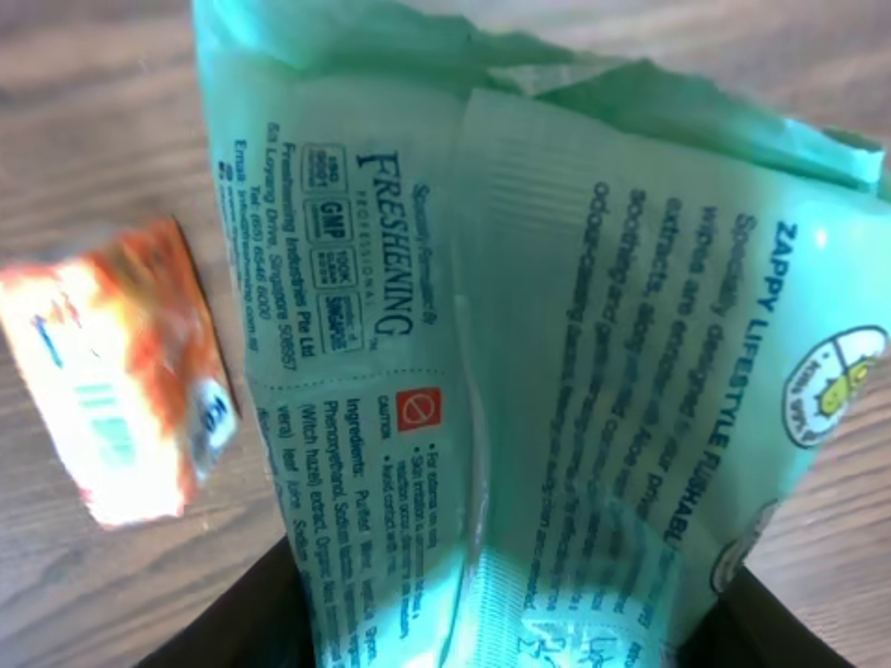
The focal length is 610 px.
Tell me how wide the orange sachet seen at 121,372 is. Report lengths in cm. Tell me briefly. 5.7 centimetres or so.
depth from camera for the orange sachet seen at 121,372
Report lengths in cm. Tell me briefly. Depth: 14.8 centimetres.
